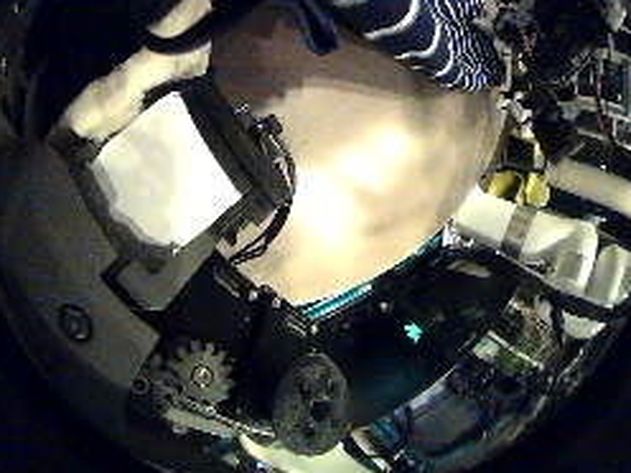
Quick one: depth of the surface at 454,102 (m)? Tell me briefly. The surface at 454,102 appears at a camera distance of 0.145 metres.
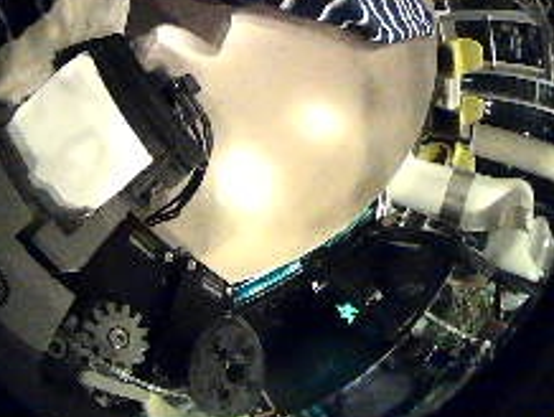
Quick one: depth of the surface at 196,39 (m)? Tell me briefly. The surface at 196,39 appears at a camera distance of 0.062 metres.
